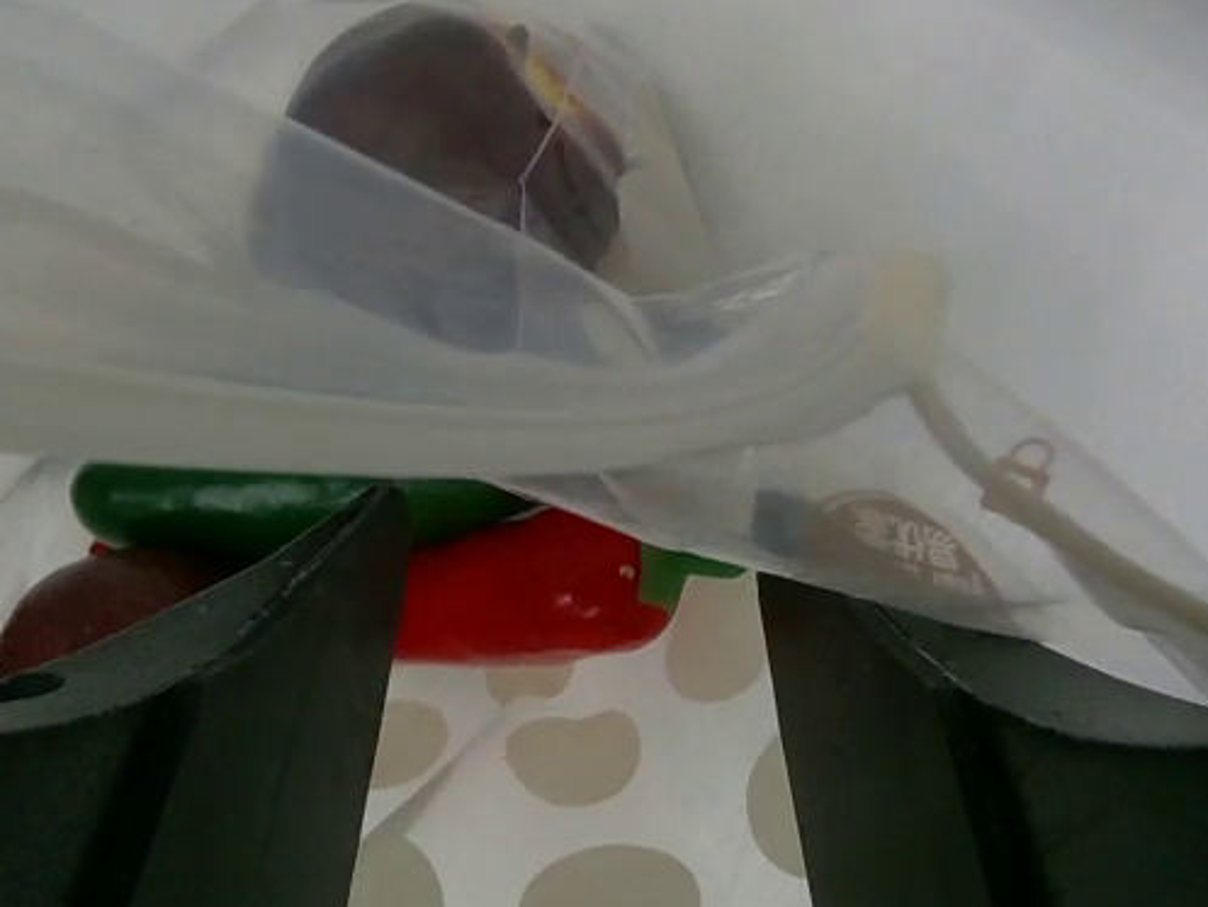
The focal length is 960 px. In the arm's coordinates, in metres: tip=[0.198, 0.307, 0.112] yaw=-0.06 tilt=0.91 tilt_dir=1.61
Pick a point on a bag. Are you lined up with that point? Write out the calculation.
Bag: pixel (103, 246)
Where the gripper would land if lowered vertically: (624, 468)
Gap right in the picture ≈ -0.139 m
Gap up in the picture ≈ 0.057 m
Picture right, in the arm's axes = (cos(yaw), sin(yaw)) = (cos(-0.06), sin(-0.06)) = (0.998, -0.060)
Picture up, in the arm's axes = (-sin(yaw), cos(yaw)) = (0.060, 0.998)
Move = gap right · picture right + gap up · picture up = -0.139 · (0.998, -0.060) + 0.057 · (0.060, 0.998) = (-0.135, 0.065) m
Target = tip + move = (0.198, 0.307) + (-0.135, 0.065) = (0.063, 0.372) m
Distance to move = √((-0.135)² + 0.065²) = 0.150 m
Lined up (within 0.02 m)? 0.150 ≥ 0.02, so no
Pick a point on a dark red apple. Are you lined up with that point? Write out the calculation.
Dark red apple: pixel (108, 592)
Where the gripper would land if lowered vertically: (624, 468)
Gap right in the picture ≈ -0.104 m
Gap up in the picture ≈ -0.024 m
Picture right, in the arm's axes = (cos(yaw), sin(yaw)) = (cos(-0.06), sin(-0.06)) = (0.998, -0.060)
Picture up, in the arm's axes = (-sin(yaw), cos(yaw)) = (0.060, 0.998)
Move = gap right · picture right + gap up · picture up = -0.104 · (0.998, -0.060) + (-0.024) · (0.060, 0.998) = (-0.105, -0.018) m
Target = tip + move = (0.198, 0.307) + (-0.105, -0.018) = (0.093, 0.289) m
Distance to move = √((-0.105)² + (-0.018)²) = 0.107 m
Lined up (within 0.02 m)? 0.107 ≥ 0.02, so no
